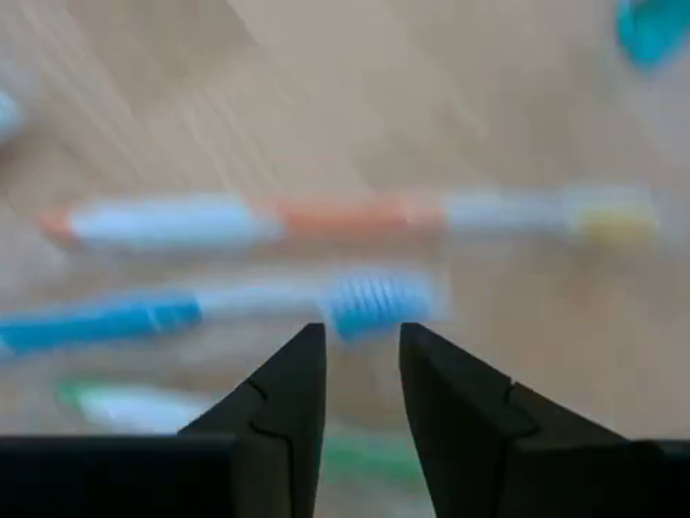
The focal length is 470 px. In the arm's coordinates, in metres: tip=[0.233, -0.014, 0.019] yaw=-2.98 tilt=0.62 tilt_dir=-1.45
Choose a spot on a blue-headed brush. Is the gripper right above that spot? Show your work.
Blue-headed brush: pixel (373, 302)
Going straight down, the gripper lands at: (349, 350)
Offset right in the image ≈ 0.007 m
Offset up in the image ≈ 0.014 m
Image right, in the arm's axes = (cos(yaw), sin(yaw)) = (cos(-2.98), sin(-2.98)) = (-0.987, -0.161)
Image up, in the arm's axes = (-sin(yaw), cos(yaw)) = (0.161, -0.987)
Move = offset right · image right + offset up · image up = 0.007 · (-0.987, -0.161) + 0.014 · (0.161, -0.987) = (-0.005, -0.015) m
Target = tip + move = (0.233, -0.014) + (-0.005, -0.015) = (0.228, -0.029) m
Distance to move = √((-0.005)² + (-0.015)²) = 0.016 m
Lined up (within 0.02 m)? 0.016 < 0.02, so yes
